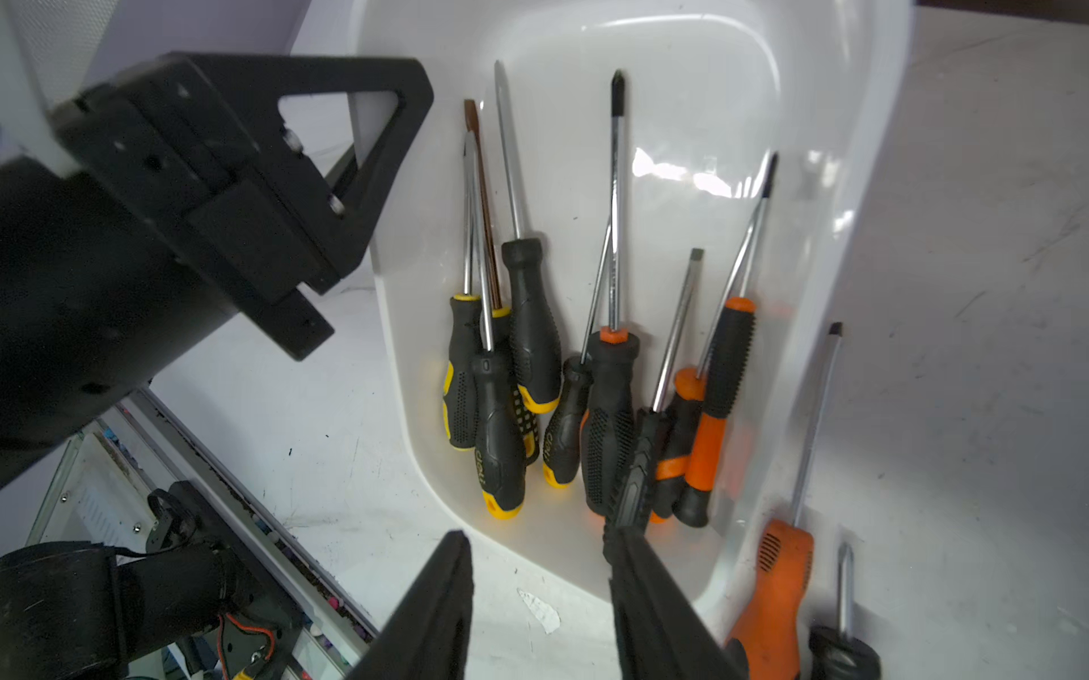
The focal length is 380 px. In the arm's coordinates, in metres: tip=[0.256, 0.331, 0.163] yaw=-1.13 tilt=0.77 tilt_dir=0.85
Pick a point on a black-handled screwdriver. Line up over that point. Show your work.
Black-handled screwdriver: at (629, 508)
Spot straight below the gripper: (614, 494)
Gap right in the picture ≈ 0.007 m
Gap up in the picture ≈ -0.006 m
Picture right, in the arm's axes = (cos(yaw), sin(yaw)) = (cos(-1.13), sin(-1.13)) = (0.427, -0.904)
Picture up, in the arm's axes = (-sin(yaw), cos(yaw)) = (0.904, 0.427)
Move = gap right * picture right + gap up * picture up = 0.007 * (0.427, -0.904) + (-0.006) * (0.904, 0.427) = (-0.002, -0.009) m
Goal = tip + move = (0.256, 0.331) + (-0.002, -0.009) = (0.254, 0.322) m
Length of the move = sqrt((-0.002)^2 + (-0.009)^2) = 0.009 m
Lined up already (within 0.02 m)? 0.009 < 0.02, so yes
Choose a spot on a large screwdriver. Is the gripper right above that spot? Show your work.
Large screwdriver: at (535, 336)
Spot straight below the gripper: (614, 494)
Gap right in the picture ≈ -0.034 m
Gap up in the picture ≈ 0.071 m
Picture right, in the arm's axes = (cos(yaw), sin(yaw)) = (cos(-1.13), sin(-1.13)) = (0.427, -0.904)
Picture up, in the arm's axes = (-sin(yaw), cos(yaw)) = (0.904, 0.427)
Move = gap right * picture right + gap up * picture up = -0.034 * (0.427, -0.904) + 0.071 * (0.904, 0.427) = (0.050, 0.061) m
Goal = tip + move = (0.256, 0.331) + (0.050, 0.061) = (0.306, 0.392) m
Length of the move = sqrt(0.050^2 + 0.061^2) = 0.079 m
Lined up (within 0.02 m)? 0.079 >= 0.02, so no
